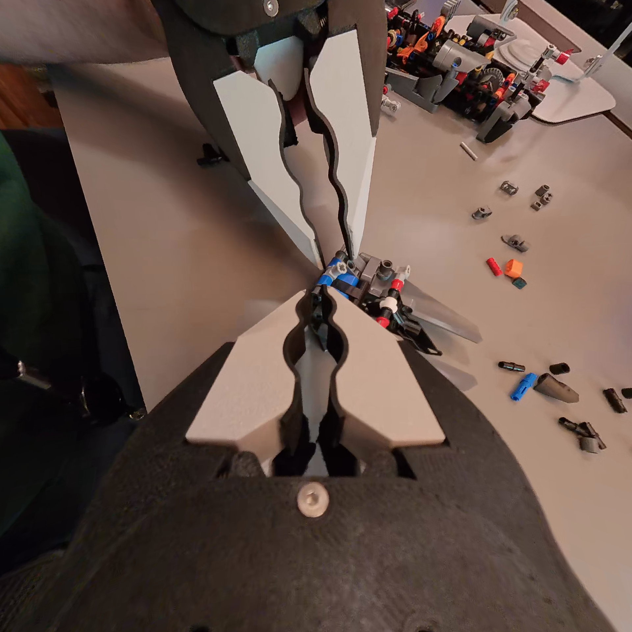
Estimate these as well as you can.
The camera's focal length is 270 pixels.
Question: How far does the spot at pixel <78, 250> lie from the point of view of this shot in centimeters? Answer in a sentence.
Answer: That's 22.1 centimeters.

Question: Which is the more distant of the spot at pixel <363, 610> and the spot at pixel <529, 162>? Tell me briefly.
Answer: Looks like the spot at pixel <529, 162>.

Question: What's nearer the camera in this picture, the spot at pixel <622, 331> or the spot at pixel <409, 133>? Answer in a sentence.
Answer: The spot at pixel <622, 331> is closest.

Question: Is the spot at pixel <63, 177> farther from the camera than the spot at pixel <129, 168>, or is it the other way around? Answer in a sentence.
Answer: The spot at pixel <63, 177> is more distant.

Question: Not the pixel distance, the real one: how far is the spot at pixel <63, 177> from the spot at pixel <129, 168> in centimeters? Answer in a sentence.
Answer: That's roughly 12.2 centimeters.

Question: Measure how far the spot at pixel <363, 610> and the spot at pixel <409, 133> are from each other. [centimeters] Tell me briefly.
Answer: Best guess: 33.2 centimeters.

